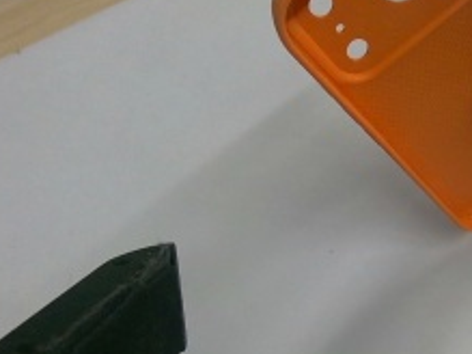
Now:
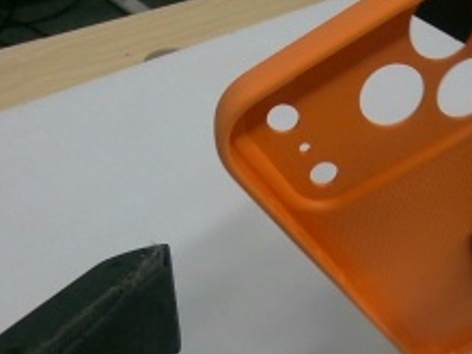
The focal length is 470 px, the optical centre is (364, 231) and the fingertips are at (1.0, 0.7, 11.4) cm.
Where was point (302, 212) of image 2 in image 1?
[346, 85]
